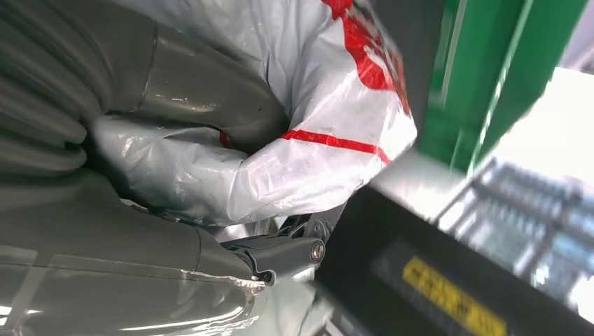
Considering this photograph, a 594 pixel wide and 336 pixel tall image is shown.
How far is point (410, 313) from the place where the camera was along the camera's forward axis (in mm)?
265

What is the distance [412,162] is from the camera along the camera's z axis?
51.5cm

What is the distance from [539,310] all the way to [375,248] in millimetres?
141

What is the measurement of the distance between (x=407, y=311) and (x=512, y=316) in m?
0.084

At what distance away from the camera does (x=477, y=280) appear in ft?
0.900

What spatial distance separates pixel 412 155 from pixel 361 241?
0.242 metres

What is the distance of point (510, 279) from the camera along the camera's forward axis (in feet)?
0.886

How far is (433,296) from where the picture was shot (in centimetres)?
27.1

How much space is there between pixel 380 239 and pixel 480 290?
0.326 feet

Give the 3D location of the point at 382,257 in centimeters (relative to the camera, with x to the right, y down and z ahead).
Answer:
(8.8, 8.7, 30.6)

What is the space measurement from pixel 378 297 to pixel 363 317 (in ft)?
0.077

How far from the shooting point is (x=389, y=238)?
1.048 ft

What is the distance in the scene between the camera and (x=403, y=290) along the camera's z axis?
279mm

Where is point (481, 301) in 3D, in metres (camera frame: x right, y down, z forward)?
(0.162, 0.113, 0.261)

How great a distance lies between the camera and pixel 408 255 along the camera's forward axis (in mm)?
303

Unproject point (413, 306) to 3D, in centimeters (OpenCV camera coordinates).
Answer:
(10.5, 12.0, 26.8)

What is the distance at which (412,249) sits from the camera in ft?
1.006

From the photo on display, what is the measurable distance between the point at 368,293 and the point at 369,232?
68 mm
